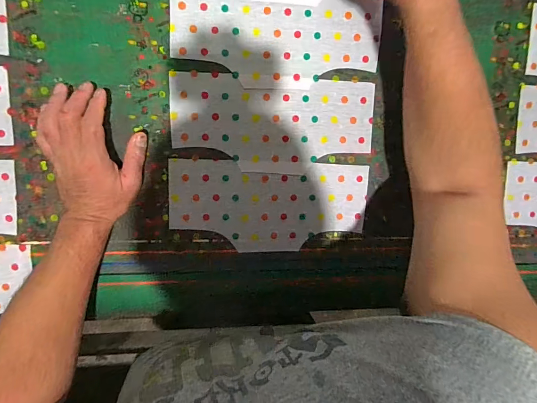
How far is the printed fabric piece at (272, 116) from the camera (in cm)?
46.3
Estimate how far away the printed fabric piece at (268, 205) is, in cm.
48.1
